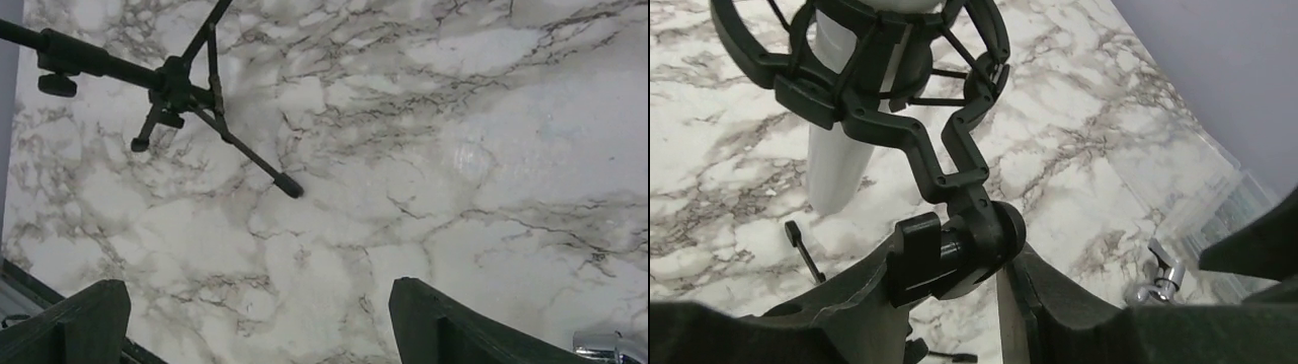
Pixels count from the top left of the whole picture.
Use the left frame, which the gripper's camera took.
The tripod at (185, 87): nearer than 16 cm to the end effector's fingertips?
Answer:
No
